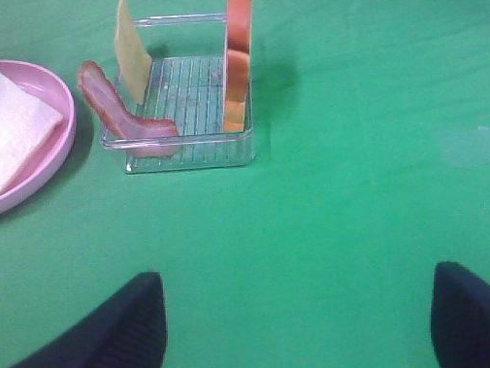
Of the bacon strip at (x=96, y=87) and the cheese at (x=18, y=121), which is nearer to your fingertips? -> the bacon strip
